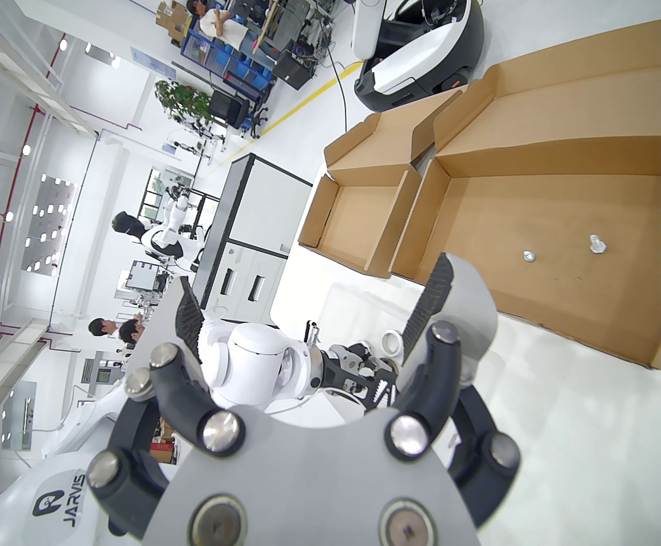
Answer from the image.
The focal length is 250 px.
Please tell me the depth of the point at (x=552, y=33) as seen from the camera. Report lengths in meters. About 0.96 meters from the camera.
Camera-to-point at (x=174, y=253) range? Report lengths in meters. Its depth is about 2.03 meters.
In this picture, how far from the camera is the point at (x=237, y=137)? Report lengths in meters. Close to 4.52 meters.
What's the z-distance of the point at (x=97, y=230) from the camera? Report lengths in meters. The depth is 5.06 meters.
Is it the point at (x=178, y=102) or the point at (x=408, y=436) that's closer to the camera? The closer one is the point at (x=408, y=436).
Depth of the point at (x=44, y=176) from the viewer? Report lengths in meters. Maybe 4.50 meters.
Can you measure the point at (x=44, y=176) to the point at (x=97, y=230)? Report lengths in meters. Around 1.36 meters, point to point.
